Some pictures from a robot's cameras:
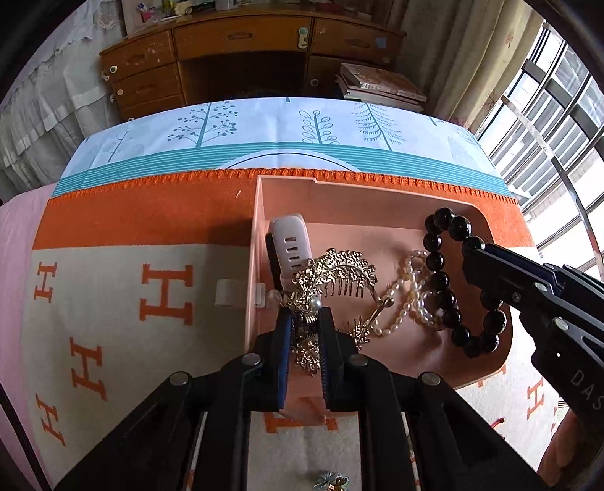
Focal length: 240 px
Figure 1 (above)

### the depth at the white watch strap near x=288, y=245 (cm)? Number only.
12.7

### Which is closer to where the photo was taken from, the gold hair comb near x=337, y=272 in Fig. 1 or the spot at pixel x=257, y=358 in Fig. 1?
spot at pixel x=257, y=358 in Fig. 1

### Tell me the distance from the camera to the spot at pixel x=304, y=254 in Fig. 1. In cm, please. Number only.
12.7

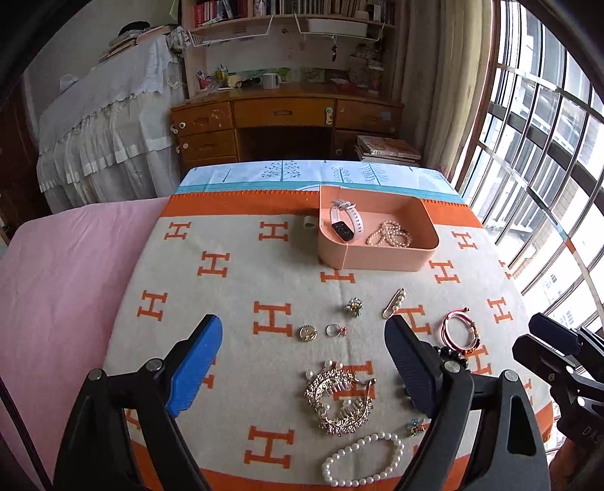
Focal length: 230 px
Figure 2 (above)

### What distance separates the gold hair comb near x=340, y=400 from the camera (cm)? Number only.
20.4

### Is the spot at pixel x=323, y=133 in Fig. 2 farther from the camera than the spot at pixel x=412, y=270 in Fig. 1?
yes

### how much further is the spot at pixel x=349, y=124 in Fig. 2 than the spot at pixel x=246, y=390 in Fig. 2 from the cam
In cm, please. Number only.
78.0

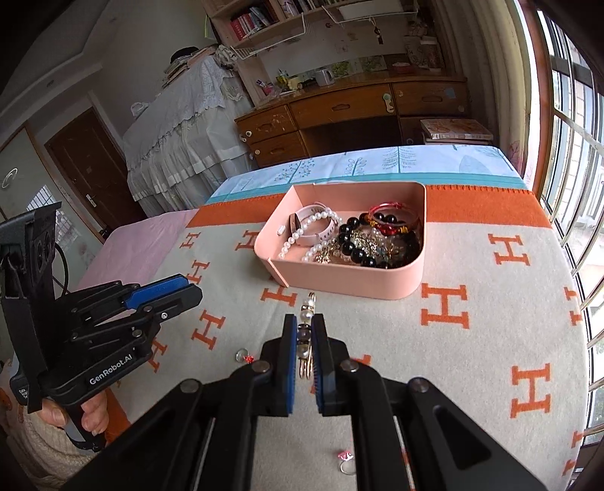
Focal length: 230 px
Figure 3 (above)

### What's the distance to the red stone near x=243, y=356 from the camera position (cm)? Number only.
21.9

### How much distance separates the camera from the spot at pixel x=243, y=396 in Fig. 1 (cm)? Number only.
6.0

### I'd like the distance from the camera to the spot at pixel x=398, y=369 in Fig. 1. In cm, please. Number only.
13.4

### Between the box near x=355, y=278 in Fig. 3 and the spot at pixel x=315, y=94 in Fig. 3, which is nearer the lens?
box near x=355, y=278 in Fig. 3

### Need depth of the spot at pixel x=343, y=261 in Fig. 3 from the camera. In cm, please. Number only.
24.9

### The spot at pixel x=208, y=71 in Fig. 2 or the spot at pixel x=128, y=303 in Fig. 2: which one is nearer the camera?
spot at pixel x=128, y=303 in Fig. 2

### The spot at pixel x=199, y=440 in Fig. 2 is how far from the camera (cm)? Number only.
16.7

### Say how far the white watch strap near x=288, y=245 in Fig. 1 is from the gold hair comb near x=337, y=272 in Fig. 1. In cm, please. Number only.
3.2

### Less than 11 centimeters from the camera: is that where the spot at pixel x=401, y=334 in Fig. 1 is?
no

